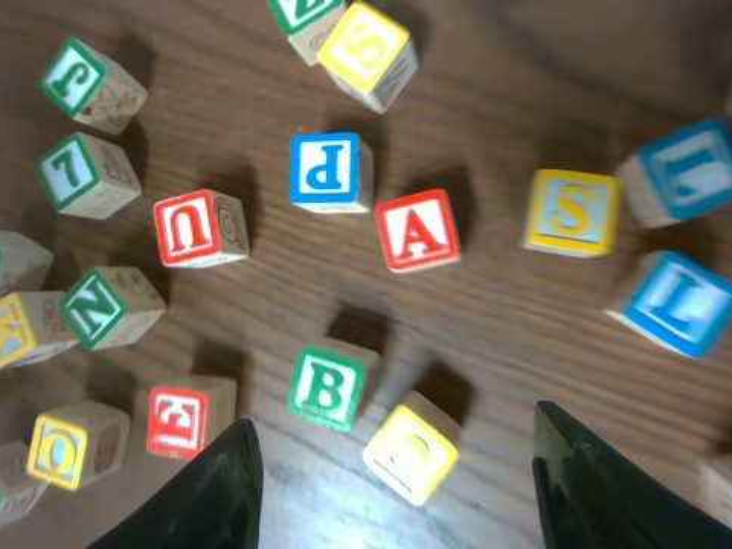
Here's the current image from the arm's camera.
Moving forward 5 cm along where it's aimed, does the hand stay short of the blue block located at [683, 305]? Write 1 for yes and 0 for no. -> 1
How far does the cube located at [687, 174] lie from the point of view of this shot? Give it in cm. -> approximately 18.1 cm
Does the cube located at [687, 174] sit on the left-hand side of the gripper in this picture? Write 1 for yes and 0 for no. -> 0
Which way, and how far, should the hand shift sideways to be centered on the blue block located at [683, 305]? Give it in cm. -> right by 11.0 cm
